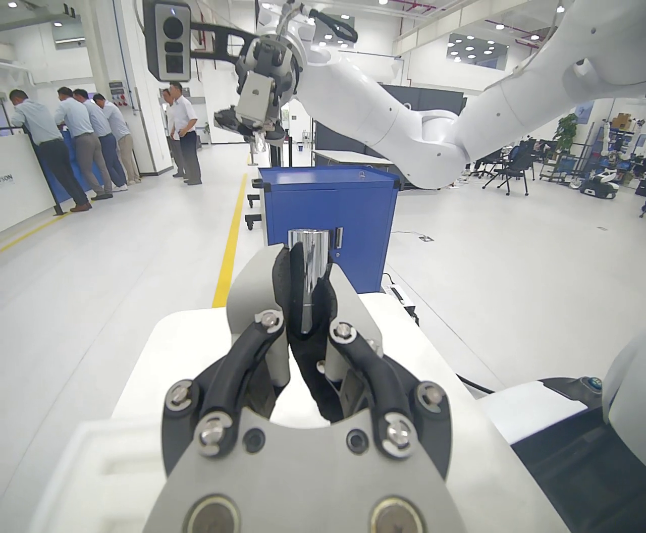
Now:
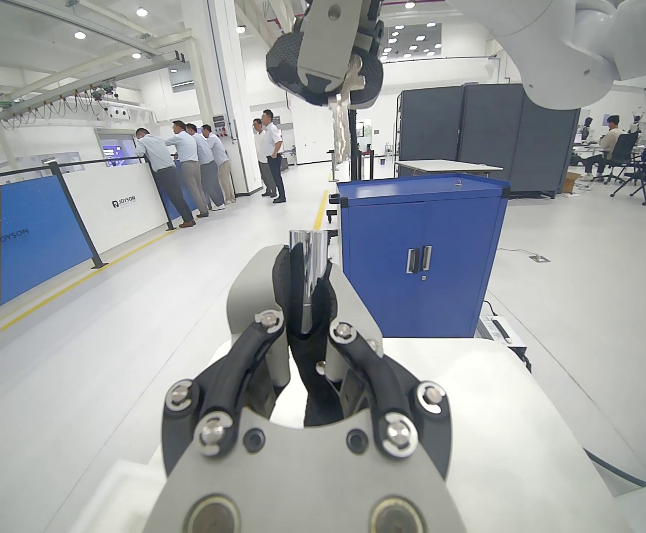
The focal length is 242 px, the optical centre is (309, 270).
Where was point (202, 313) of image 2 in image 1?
[115, 307]
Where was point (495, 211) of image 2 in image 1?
[389, 199]
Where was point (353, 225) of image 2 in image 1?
[276, 209]
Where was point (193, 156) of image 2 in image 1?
[88, 128]
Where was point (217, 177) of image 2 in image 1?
[116, 153]
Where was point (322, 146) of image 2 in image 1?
hidden
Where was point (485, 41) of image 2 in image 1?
[392, 41]
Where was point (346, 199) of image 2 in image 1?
[269, 184]
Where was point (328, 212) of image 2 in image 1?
[249, 196]
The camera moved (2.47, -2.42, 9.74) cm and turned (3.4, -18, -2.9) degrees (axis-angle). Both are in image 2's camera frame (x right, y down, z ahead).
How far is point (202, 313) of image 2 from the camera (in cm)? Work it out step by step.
Match in image 1: (115, 307)
Lens distortion: too large to triangulate
Depth by eye: about 175.3 cm
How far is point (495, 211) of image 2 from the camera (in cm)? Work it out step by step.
Match in image 1: (389, 199)
Lens distortion: too large to triangulate
Depth by eye: about 87.8 cm
